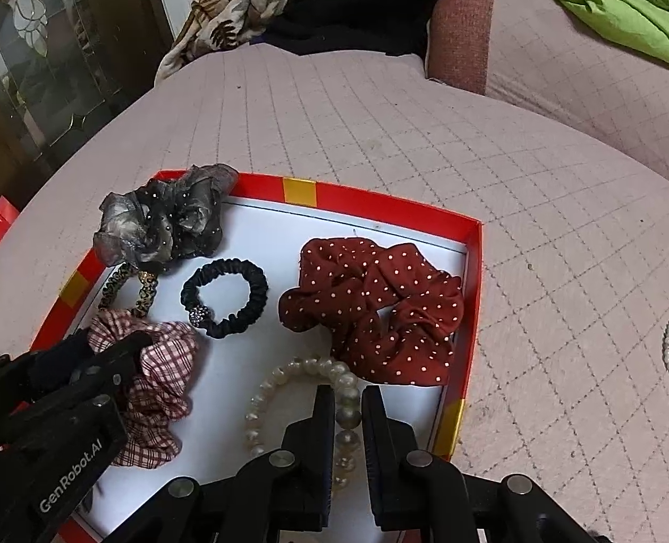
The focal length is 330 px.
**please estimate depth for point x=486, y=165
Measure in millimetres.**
268 millimetres or so.

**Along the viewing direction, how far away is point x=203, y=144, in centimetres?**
I'd say 33.3 centimetres.

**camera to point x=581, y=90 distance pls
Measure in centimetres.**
Roughly 31.3 centimetres.

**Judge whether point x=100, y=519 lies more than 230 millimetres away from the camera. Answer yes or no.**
No.

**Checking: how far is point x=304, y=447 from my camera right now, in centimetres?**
The camera is 8.1 centimetres from point x=304, y=447.

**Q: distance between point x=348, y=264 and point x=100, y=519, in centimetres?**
That's roughly 21.2 centimetres.

